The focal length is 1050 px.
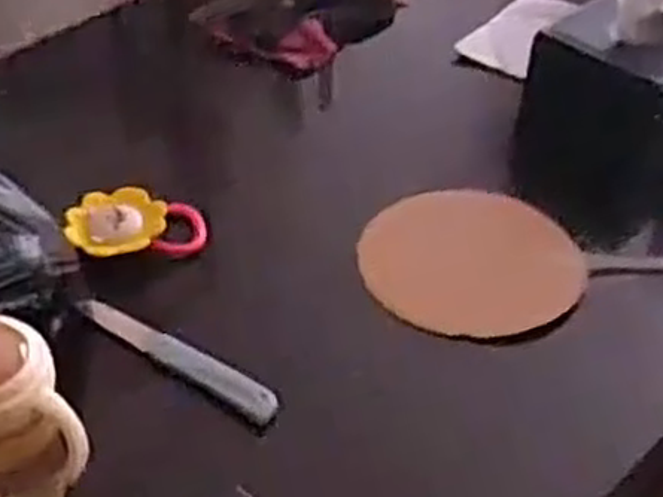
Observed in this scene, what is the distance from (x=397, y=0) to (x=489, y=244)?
42.5 cm

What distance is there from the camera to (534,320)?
2.474ft

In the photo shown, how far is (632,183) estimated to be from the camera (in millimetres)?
919

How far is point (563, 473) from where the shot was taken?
41.65 inches

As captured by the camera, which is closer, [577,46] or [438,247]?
[438,247]

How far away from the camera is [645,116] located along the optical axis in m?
0.89

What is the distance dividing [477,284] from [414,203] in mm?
92

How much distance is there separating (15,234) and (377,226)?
0.937 feet

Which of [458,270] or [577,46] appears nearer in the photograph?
[458,270]

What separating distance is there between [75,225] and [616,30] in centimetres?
47.4

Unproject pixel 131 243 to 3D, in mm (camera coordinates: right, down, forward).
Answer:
(-153, -4, 790)

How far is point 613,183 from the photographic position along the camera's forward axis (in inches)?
36.58

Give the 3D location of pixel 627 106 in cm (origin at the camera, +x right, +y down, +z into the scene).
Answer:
(24.2, -11.7, 89.3)

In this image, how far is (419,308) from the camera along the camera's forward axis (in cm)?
76.9

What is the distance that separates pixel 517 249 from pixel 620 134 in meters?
0.17

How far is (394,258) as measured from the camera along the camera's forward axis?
0.80m

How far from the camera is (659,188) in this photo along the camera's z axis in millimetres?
904

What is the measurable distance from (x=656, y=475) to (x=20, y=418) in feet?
2.32

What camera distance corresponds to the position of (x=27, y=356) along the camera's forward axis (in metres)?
0.55

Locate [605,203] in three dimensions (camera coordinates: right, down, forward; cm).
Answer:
(23.6, -3.9, 93.7)
